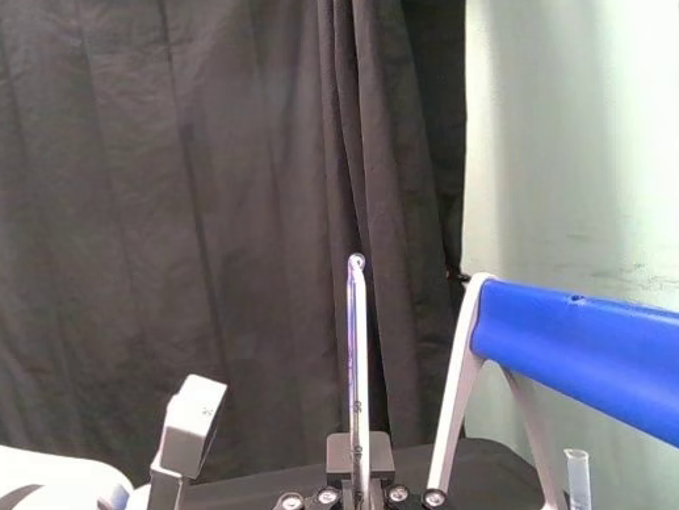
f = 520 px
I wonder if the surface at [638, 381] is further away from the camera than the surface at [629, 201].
No

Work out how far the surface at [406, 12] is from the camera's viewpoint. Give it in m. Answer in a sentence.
From the lens, the surface at [406, 12] is about 1.117m away.

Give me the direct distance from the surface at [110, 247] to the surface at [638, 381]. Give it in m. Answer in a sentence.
The Euclidean distance from the surface at [110, 247] to the surface at [638, 381] measures 1.127m.

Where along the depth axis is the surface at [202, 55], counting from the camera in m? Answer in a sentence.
From the viewpoint of this photo, the surface at [202, 55] is 1.155m away.

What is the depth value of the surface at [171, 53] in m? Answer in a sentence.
Seen from the camera, the surface at [171, 53] lies at a depth of 1.157m.

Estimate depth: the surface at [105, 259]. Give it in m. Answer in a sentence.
The camera depth at the surface at [105, 259] is 1.180m.

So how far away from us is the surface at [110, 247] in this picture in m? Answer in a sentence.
The surface at [110, 247] lies at roughly 1.178m from the camera.

